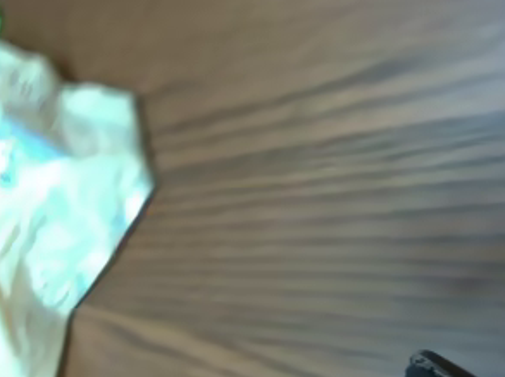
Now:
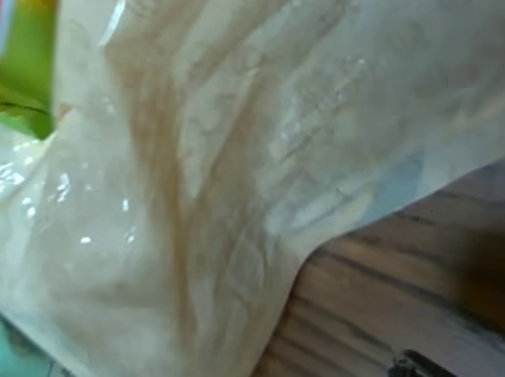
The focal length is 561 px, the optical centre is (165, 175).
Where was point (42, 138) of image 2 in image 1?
out of view
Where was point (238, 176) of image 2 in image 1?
[24, 288]
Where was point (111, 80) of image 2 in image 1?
out of view
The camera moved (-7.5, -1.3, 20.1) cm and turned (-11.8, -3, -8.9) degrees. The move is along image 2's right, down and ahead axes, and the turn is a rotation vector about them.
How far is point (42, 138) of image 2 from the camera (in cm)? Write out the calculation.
Same point in image 1: out of view, so can't triangulate
Estimated depth ≈ 9.8 cm
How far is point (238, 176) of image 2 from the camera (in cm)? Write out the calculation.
Same point in image 1: (24, 288)
Lens distortion: small
With the camera's turn undone = (24, 288) rotated by (11.8, 3, 8.9) degrees = (50, 151)
Disparity in x = 50 - 238 = -188 px
Pixels from centre = 50 - 165 = -115 px
Depth = (focal length * move right - pixels from centre * move ahead) / disparity = (561 * (-7.5) - (-115) * 20.1) / (-188) = (-4207.5 - (-2311.5)) / (-188) = -1896 / (-188) = 10.1 cm
